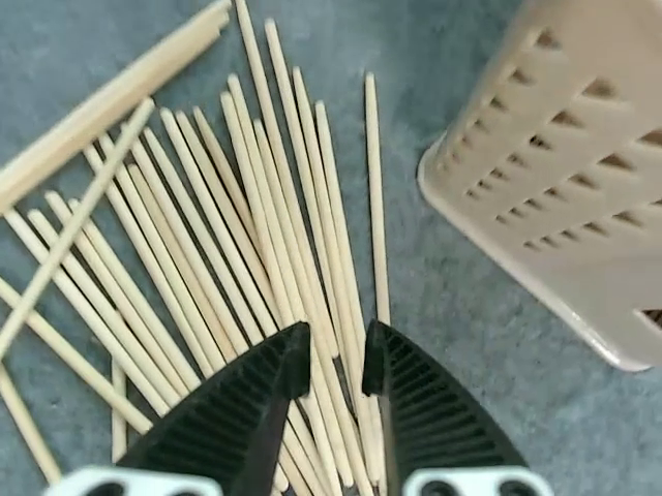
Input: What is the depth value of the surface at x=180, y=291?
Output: about 8.2 inches
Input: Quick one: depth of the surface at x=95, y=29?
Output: about 9.1 inches
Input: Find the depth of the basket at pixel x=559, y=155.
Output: about 5.0 inches
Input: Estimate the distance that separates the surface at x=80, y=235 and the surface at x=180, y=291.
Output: about 2.1 inches
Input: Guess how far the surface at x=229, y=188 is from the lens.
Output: about 8.6 inches
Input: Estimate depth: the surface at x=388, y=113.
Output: about 9.1 inches
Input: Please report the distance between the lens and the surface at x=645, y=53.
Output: about 3.2 inches
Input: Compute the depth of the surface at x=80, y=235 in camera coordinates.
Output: about 8.3 inches
